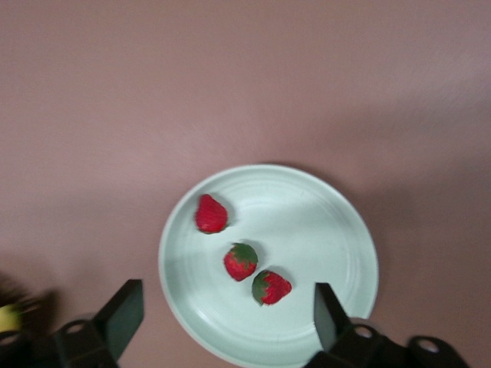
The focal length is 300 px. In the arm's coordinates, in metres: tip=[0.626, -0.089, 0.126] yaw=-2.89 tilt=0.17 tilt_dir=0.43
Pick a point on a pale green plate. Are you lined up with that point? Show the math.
Pale green plate: pixel (337, 230)
Where the gripper would land: (258, 235)
Offset right in the picture ~ 0.072 m
Offset up in the picture ~ 0.008 m
Picture right, in the arm's axes = (cos(yaw), sin(yaw)) = (cos(-2.89), sin(-2.89)) = (-0.969, -0.249)
Picture up, in the arm's axes = (-sin(yaw), cos(yaw)) = (0.249, -0.969)
Move = offset right * picture right + offset up * picture up = 0.072 * (-0.969, -0.249) + 0.008 * (0.249, -0.969) = (-0.068, -0.026) m
Target = tip + move = (0.626, -0.089) + (-0.068, -0.026) = (0.558, -0.115) m
Length of the move = sqrt((-0.068)**2 + (-0.026)**2) = 0.073 m
Lined up (within 0.02 m)? 0.073 >= 0.02, so no
